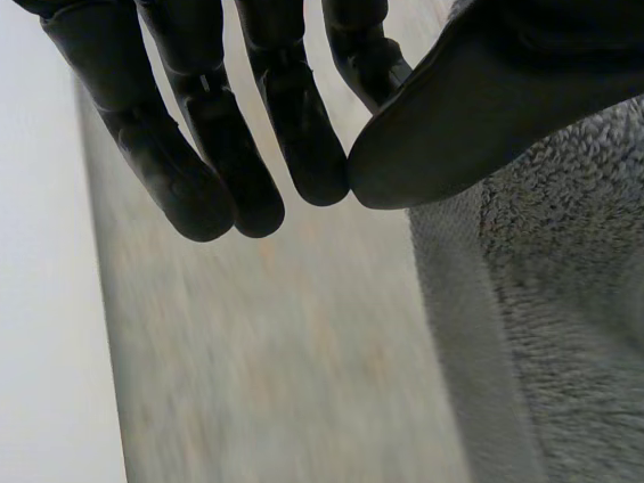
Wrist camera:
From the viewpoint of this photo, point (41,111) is 64.2 cm away.
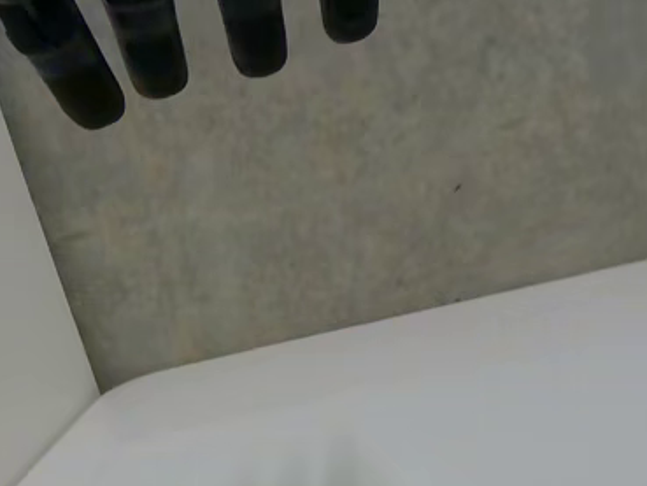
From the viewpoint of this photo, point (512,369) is 44.3 cm away.
